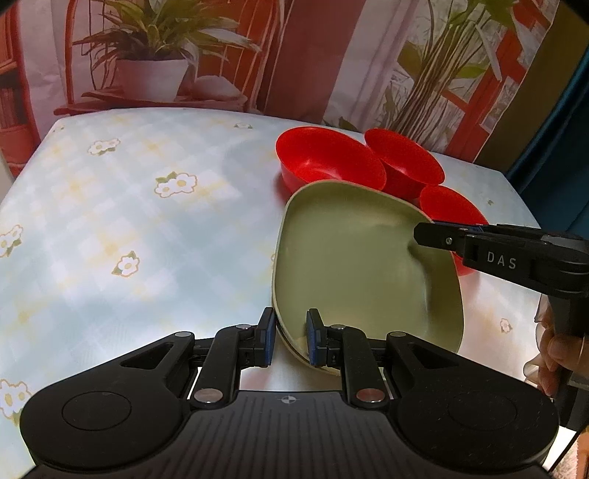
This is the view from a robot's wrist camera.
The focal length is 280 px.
**Question:** Estimate how far from the lens the point at 360,287 is.
**Answer:** The picture puts the point at 360,287 at a depth of 0.186 metres.

**Question:** I need the depth offset of the point at 133,230 relative to the point at 190,433, please.
**Answer:** Seen from the camera, the point at 133,230 lies further off than the point at 190,433 by about 0.156 metres.

**Question:** Tell me the distance between the point at 133,230 and the point at 264,447.
**Answer:** From the point at 133,230 to the point at 264,447 it is 0.208 metres.

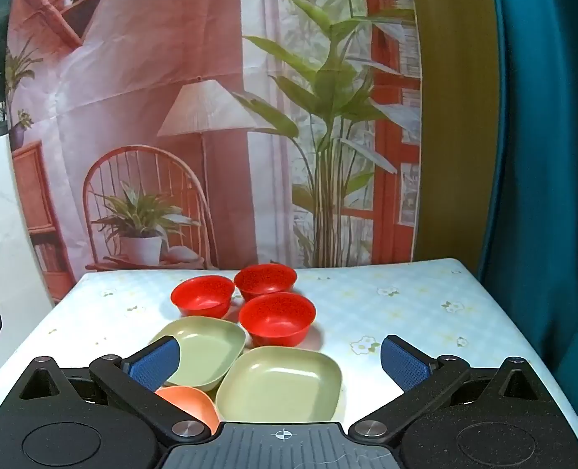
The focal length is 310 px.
**Question:** Estimate how far from the lens the point at 378,227 is.
**Answer:** The picture puts the point at 378,227 at a depth of 0.719 metres.

**Question:** I need the depth offset of the point at 484,111 relative to the point at 435,366, please.
**Answer:** Seen from the camera, the point at 484,111 lies further off than the point at 435,366 by about 0.504 metres.

**Question:** Tell me the distance between the point at 435,366 and the point at 206,168.
**Answer:** From the point at 435,366 to the point at 206,168 it is 0.696 metres.

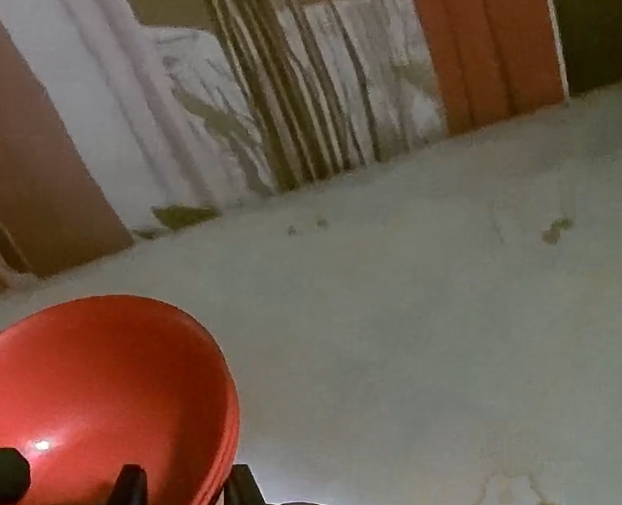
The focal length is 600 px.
**Question:** Estimate how far from the lens the point at 417,140 is.
**Answer:** The picture puts the point at 417,140 at a depth of 0.460 metres.

**Question:** Tell me the distance between the point at 439,16 and the point at 478,36.
**Answer:** From the point at 439,16 to the point at 478,36 it is 0.033 metres.

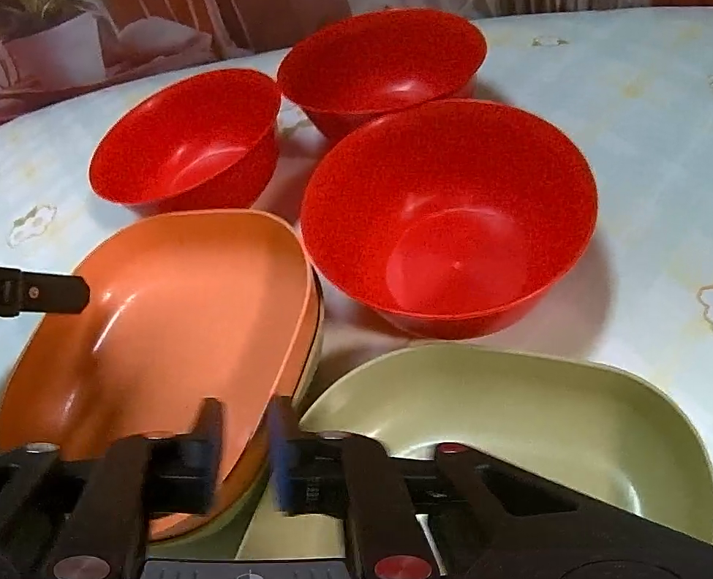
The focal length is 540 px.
**Question:** Estimate how far from the lens the point at 190,498 is.
**Answer:** The picture puts the point at 190,498 at a depth of 0.089 metres.

**Question:** Tell me the distance between the point at 624,193 and the point at 385,183.
**Answer:** From the point at 624,193 to the point at 385,183 it is 0.123 metres.

